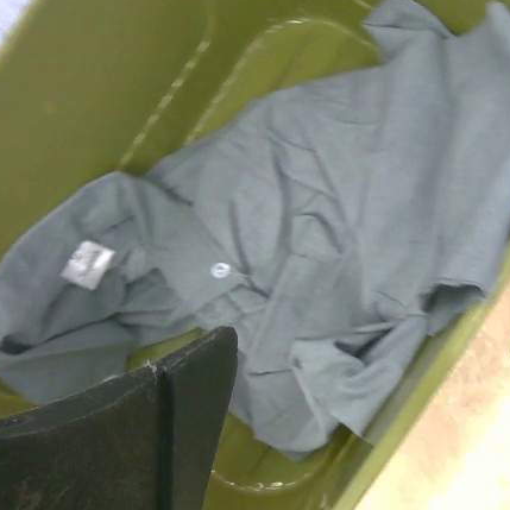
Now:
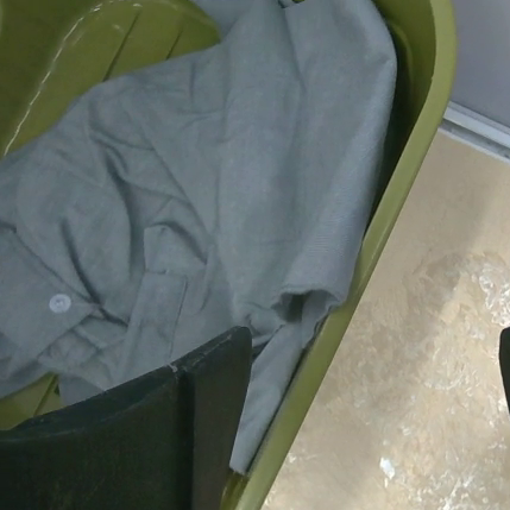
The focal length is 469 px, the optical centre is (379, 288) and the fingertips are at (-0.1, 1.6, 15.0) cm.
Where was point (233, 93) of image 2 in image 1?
[392, 109]
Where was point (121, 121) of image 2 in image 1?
[290, 124]
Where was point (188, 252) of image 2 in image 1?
[327, 241]
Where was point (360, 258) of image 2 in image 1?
[503, 265]
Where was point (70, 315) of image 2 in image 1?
[226, 281]
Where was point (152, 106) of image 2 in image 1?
[318, 114]
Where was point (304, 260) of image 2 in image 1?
[459, 258]
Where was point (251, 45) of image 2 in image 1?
[413, 70]
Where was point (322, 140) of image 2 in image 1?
[468, 159]
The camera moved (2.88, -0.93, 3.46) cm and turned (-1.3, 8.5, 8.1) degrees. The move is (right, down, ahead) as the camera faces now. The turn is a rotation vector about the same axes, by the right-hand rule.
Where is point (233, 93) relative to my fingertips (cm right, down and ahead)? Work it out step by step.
In image 1: (392, 109)
Lens distortion: small
With the camera's turn undone = (392, 109) rotated by (1.3, -8.5, -8.1) degrees = (295, 100)
Shift in x = 295 - 233 = 62 px
Pixels from centre = 295 - 379 = -84 px
Depth = (focal length * move right - pixels from centre * move ahead) / shift = (469 * 2.88 - (-84) * 3.46) / 62 = (1350.72 - (-290.64)) / 62 = 1641.36 / 62 = 26.5 cm
Right of the camera = (x - centre x) * depth / focal length = (233 - 379) * 26.5 / 469 = -8.2 cm
Down from the camera = (y - centre y) * depth / focal length = (93 - 288) * 26.5 / 469 = -11.0 cm
From the fingertips = (right, down, depth) - fingertips = (-8.2, -11.0, 26.5) - (-0.1, 1.6, 15.0) = (-8.1, -12.6, 11.5) cm
Would the fingertips close on that exact spot? no
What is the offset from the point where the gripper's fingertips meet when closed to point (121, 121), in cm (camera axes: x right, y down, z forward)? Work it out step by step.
In image 1: (290, 124)
Lens distortion: small
With the camera's turn undone = (290, 124) rotated by (1.3, -8.5, -8.1) degrees = (190, 124)
Shift in x = 190 - 121 = 69 px
Pixels from centre = 190 - 379 = -189 px
Depth = (focal length * move right - pixels from centre * move ahead) / shift = (469 * 2.88 - (-189) * 3.46) / 69 = (1350.72 - (-653.94)) / 69 = 2004.66 / 69 = 29.1 cm
Right of the camera ~ -16.3 cm
Down from the camera ~ -10.4 cm
From the fingertips = (right, down, depth) - fingertips = (-16.3, -10.4, 29.1) - (-0.1, 1.6, 15.0) = (-16.2, -12.0, 14.1) cm
Would the fingertips close on that exact spot? no
